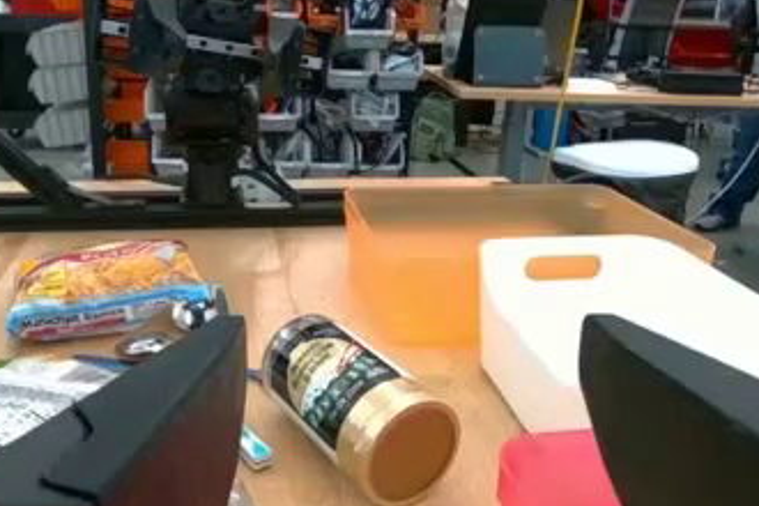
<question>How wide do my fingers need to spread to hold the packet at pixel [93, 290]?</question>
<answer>6.3 centimeters.</answer>
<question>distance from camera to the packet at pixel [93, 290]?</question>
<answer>51.0 centimeters.</answer>
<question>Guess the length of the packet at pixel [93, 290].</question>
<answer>12.3 centimeters.</answer>
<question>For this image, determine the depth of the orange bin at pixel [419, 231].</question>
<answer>68.8 centimeters.</answer>
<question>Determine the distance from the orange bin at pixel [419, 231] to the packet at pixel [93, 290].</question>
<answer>30.3 centimeters.</answer>
